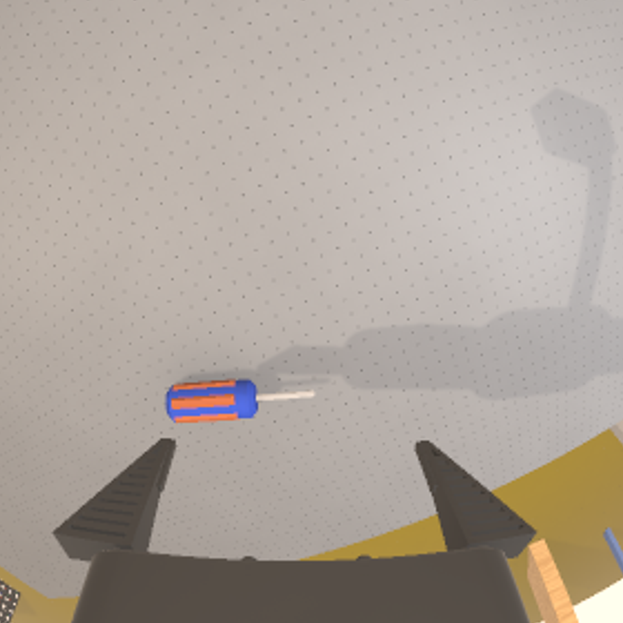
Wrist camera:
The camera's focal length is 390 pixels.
State the up/down offset of point (568, 345) from the gripper's pointing line in the gripper's own frame. up by 25 mm
How big is the gap between the gripper tips and the screwdriver? about 52 mm
Point (27, 417): how far in front of the fingers, along the direction the hand points? about 56 mm
